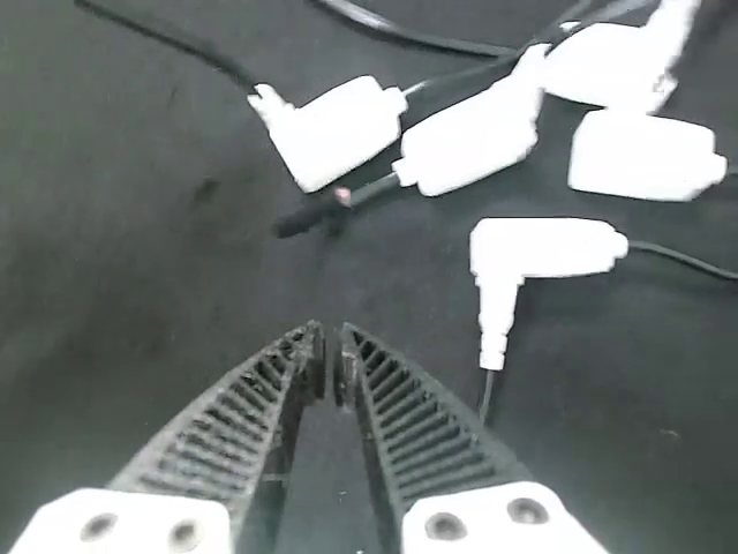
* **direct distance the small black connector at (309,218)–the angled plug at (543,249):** 0.10 meters
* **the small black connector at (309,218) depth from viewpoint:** 0.23 meters
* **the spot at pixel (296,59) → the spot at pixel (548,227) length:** 0.14 meters
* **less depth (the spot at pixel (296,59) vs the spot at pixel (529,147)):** the spot at pixel (529,147)
